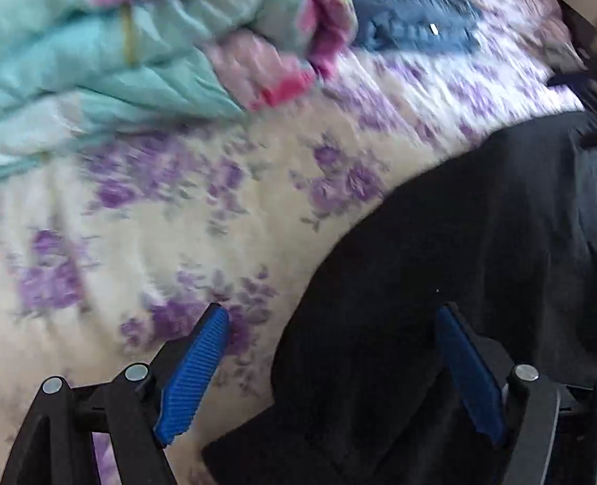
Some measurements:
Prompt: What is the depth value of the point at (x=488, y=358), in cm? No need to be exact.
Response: 7 cm

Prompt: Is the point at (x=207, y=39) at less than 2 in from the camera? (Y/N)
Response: N

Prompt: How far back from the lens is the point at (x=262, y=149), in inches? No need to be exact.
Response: 7 in

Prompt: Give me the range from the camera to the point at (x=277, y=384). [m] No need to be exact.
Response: 0.12 m

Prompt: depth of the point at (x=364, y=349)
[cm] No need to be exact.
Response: 13 cm

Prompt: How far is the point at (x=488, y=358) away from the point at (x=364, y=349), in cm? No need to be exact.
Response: 6 cm

